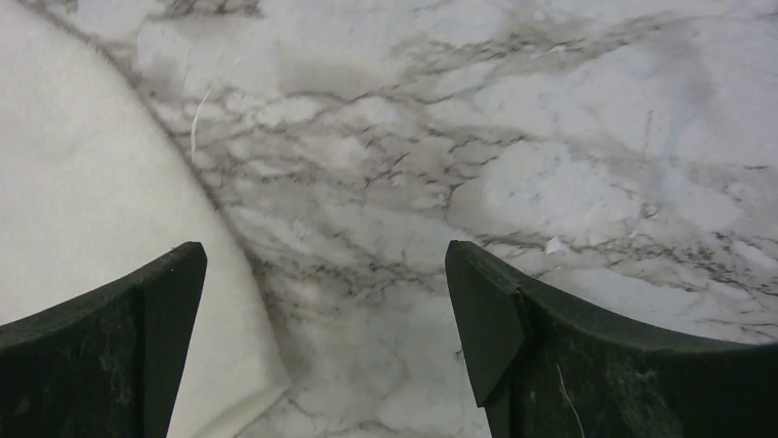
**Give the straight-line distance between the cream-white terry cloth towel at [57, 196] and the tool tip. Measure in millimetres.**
203

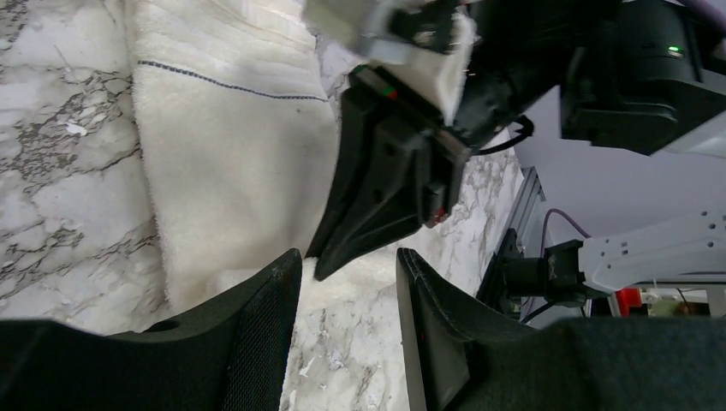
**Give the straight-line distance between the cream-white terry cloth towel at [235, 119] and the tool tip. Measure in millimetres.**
162

